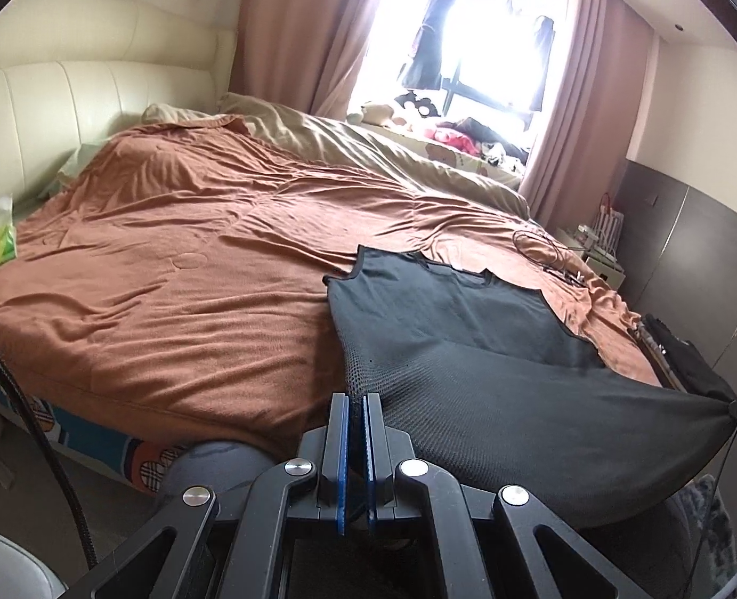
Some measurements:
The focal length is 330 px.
[request] I'm trying to figure out if the spot at pixel (x=445, y=154) or the spot at pixel (x=144, y=412) is closer to the camera. Which?
[reply] The spot at pixel (x=144, y=412) is in front.
[request] Please report the distance between the lens and the spot at pixel (x=273, y=377).
[reply] 308 mm.
[request] How far is the spot at pixel (x=144, y=412) away from the spot at pixel (x=273, y=377)?
[reply] Close to 136 mm.
[request] how far away is the spot at pixel (x=548, y=153) from the camera in this shot
[reply] Looks like 1659 mm.
[request] Depth reading at the spot at pixel (x=259, y=96)?
[reply] About 1539 mm.
[request] From the camera, how far is the spot at pixel (x=520, y=312)?
[reply] It's roughly 581 mm from the lens.
[request] Checking: how far is the spot at pixel (x=423, y=212) from my camera right now?
[reply] Estimated at 985 mm.
